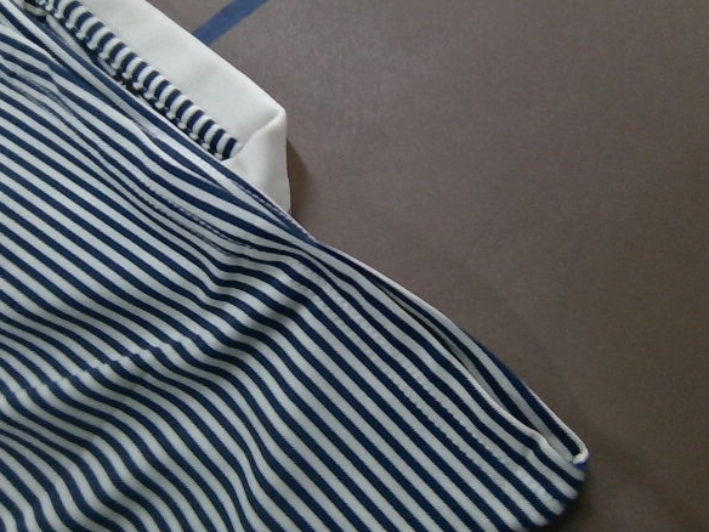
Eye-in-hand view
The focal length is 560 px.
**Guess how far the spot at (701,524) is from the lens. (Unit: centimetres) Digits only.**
16.8

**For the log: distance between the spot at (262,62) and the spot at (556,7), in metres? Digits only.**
0.116

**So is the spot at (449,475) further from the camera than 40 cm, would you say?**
Nope.

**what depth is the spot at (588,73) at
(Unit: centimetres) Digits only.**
20.6

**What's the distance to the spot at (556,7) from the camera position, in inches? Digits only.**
8.4

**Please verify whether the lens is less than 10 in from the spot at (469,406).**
Yep.

